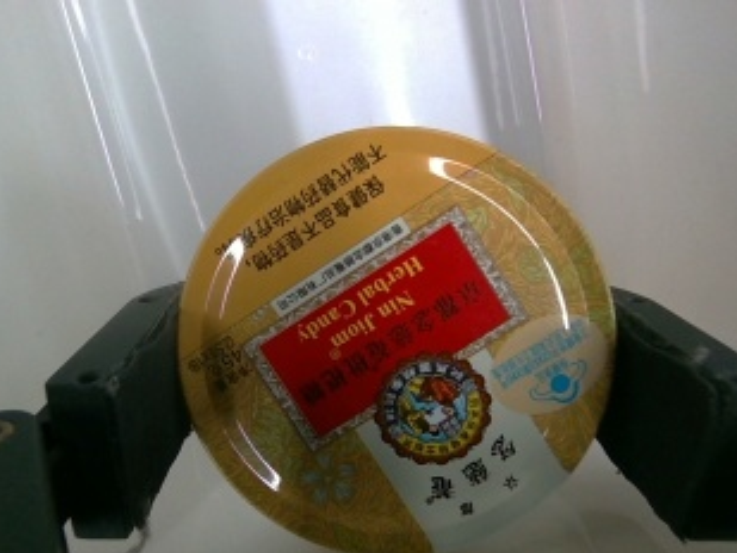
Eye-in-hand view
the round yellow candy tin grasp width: 6.7 centimetres.
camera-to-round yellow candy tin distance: 7.9 centimetres.
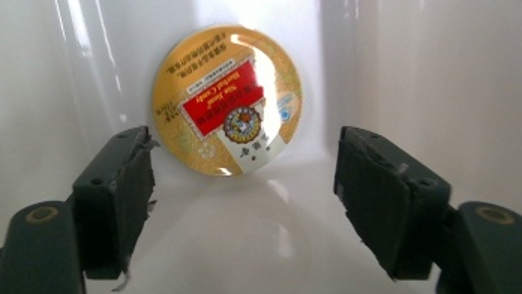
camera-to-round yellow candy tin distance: 14.5 centimetres.
